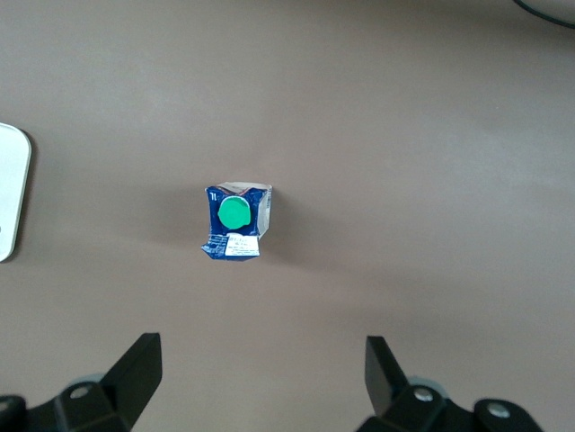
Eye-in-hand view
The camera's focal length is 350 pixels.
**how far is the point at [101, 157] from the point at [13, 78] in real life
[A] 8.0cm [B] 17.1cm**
[B]

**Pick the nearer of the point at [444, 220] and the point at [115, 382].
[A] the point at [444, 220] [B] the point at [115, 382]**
[B]

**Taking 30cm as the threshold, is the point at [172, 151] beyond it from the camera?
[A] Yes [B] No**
[A]

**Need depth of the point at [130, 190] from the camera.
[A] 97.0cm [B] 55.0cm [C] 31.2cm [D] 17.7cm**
[B]

